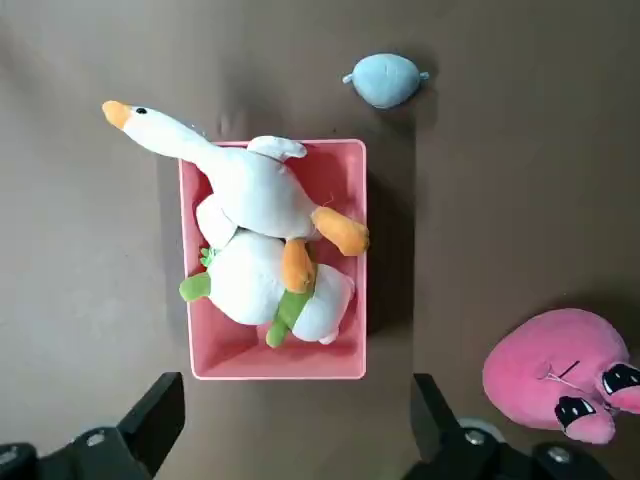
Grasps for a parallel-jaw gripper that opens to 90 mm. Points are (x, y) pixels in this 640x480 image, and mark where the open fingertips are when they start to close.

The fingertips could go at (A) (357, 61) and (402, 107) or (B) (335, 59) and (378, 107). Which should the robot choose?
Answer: A

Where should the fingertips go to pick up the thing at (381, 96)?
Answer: [[360, 59], [407, 102]]

